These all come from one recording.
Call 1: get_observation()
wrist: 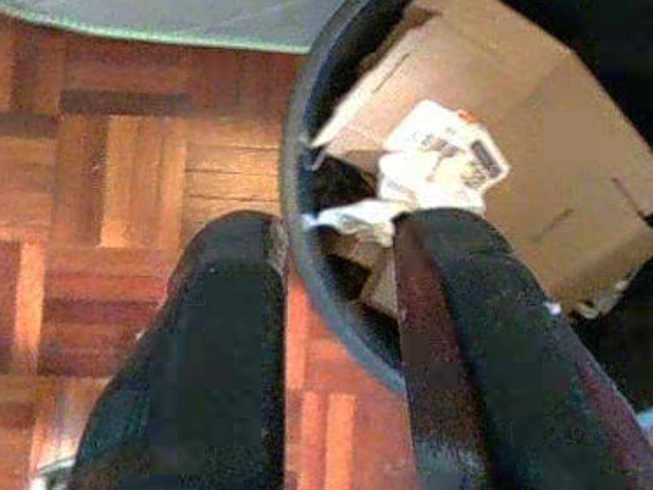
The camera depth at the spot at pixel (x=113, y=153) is 66.8 cm.
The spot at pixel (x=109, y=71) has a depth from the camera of 66.2 cm.
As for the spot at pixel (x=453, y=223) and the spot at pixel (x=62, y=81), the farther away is the spot at pixel (x=62, y=81).
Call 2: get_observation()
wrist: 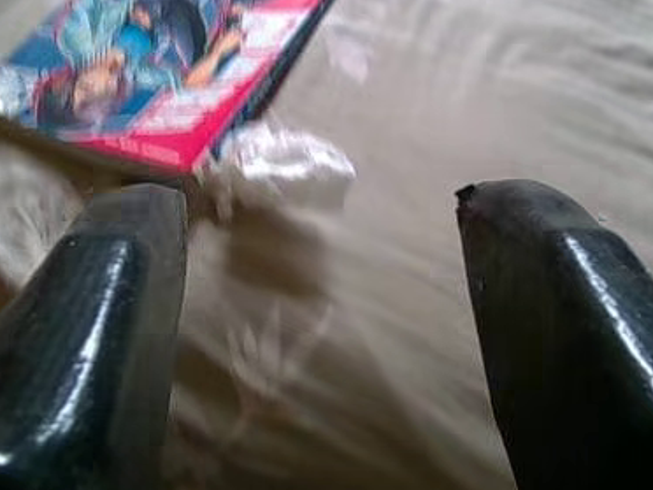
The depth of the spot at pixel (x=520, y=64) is 45.7 cm.
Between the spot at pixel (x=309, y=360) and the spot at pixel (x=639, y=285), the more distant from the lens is the spot at pixel (x=309, y=360).
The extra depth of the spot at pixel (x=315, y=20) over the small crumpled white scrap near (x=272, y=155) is 9.3 cm.
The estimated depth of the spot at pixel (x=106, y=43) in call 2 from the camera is 42.3 cm.
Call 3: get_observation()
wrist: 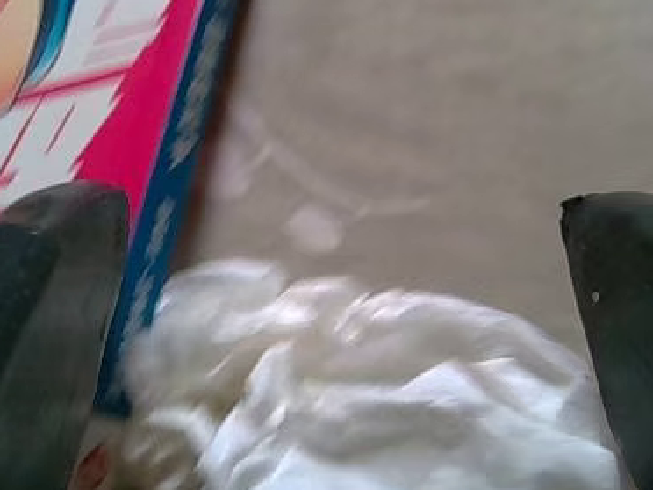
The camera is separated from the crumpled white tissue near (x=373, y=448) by 9.4 cm.
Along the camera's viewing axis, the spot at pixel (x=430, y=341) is 10.3 cm out.
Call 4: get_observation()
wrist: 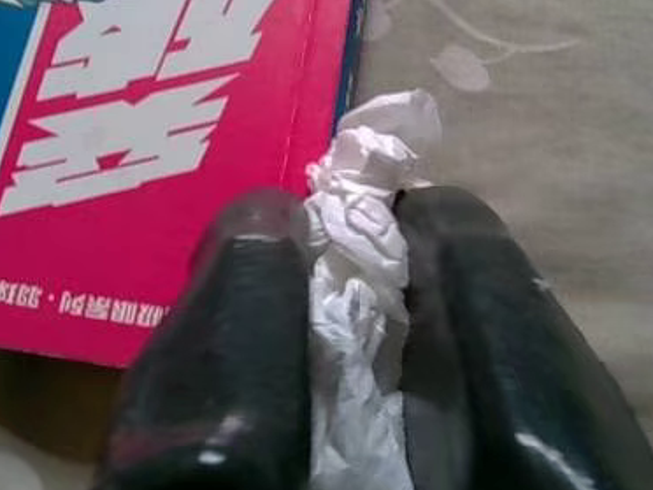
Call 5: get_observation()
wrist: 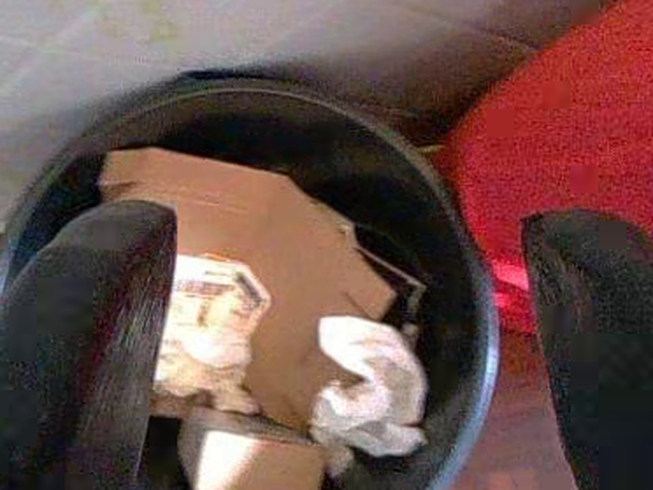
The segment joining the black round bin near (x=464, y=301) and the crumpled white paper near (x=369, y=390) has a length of 8.4 cm.
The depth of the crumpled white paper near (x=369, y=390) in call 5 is 45.9 cm.
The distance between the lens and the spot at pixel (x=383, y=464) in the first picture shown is 69.2 cm.
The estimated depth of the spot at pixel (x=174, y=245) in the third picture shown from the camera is 12.8 cm.
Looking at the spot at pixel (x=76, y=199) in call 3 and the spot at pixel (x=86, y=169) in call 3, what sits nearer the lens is the spot at pixel (x=76, y=199) in call 3.
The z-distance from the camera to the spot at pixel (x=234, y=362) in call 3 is 10.8 cm.
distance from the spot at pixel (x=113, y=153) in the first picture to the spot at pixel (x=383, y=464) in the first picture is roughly 39.2 cm
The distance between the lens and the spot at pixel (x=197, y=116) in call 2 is 39.1 cm.
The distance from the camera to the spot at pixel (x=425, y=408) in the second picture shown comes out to 33.7 cm.
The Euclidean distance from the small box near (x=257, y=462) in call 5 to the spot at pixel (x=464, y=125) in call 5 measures 25.1 cm.
